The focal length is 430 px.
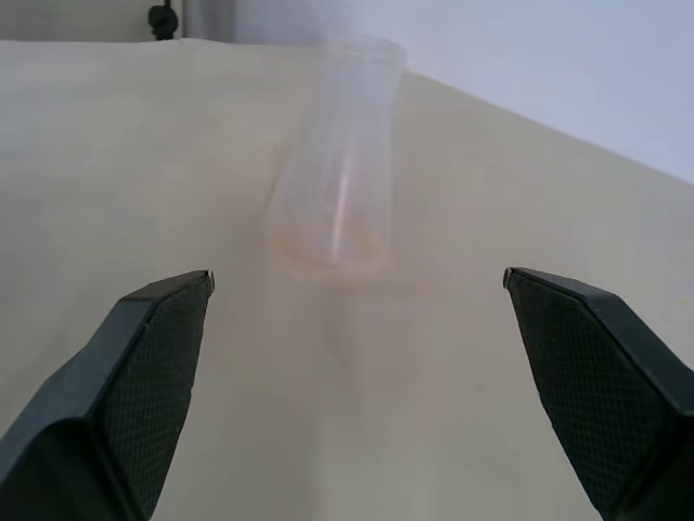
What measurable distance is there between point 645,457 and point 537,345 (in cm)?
3.0

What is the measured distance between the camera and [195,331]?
9.1 cm

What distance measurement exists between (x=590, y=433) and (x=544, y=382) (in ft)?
0.050

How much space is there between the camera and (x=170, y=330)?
0.077 m

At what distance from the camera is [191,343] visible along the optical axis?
0.087 meters

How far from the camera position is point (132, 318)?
70 mm

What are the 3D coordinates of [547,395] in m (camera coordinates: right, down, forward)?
(0.041, 0.027, 0.084)

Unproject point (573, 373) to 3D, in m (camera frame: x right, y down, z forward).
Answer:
(0.041, 0.020, 0.075)

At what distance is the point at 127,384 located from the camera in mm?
62

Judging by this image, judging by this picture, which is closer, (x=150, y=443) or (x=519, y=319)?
(x=150, y=443)

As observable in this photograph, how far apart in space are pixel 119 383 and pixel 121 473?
0.013 metres

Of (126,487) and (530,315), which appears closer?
(126,487)

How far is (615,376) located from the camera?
0.214ft

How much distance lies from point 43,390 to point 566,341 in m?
0.084

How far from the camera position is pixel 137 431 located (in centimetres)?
6.4

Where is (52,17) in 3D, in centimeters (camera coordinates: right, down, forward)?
(-59.0, -49.4, 86.4)

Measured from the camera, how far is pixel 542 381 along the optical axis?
86mm

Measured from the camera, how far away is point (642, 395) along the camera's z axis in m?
0.061
